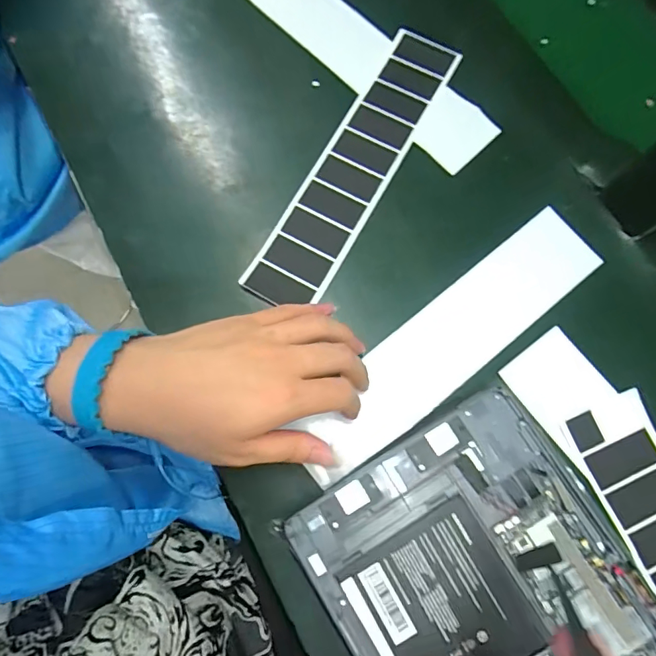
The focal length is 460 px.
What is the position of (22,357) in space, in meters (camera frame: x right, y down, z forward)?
(-0.168, 0.016, 0.245)

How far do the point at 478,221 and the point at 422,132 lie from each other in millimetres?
87

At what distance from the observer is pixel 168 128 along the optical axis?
0.38m

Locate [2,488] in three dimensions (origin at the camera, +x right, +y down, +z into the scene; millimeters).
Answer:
(-143, 71, 195)

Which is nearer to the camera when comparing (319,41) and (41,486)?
(41,486)

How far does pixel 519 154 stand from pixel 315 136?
6.47 inches

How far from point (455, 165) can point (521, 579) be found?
29.8 cm

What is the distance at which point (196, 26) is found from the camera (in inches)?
15.95

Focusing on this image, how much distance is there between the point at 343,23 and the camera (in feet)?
1.44

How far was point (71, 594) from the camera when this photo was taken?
0.24 meters

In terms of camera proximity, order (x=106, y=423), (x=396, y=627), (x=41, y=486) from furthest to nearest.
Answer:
1. (x=396, y=627)
2. (x=106, y=423)
3. (x=41, y=486)

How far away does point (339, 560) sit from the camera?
0.27m

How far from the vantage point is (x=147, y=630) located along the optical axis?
0.25 meters

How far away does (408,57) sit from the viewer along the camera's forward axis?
40.1 cm

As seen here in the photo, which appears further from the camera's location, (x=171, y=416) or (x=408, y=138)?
(x=408, y=138)

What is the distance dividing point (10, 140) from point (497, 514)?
0.67m

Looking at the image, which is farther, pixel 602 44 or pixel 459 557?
pixel 602 44

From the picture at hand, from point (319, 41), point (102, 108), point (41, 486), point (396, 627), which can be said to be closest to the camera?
point (41, 486)

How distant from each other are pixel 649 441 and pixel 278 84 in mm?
392

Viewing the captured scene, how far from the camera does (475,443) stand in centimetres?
29.3

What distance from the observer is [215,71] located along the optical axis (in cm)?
39.3

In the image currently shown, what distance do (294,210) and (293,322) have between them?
12.0 centimetres

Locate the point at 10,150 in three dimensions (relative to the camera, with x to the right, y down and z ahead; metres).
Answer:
(-0.402, -0.224, 0.574)
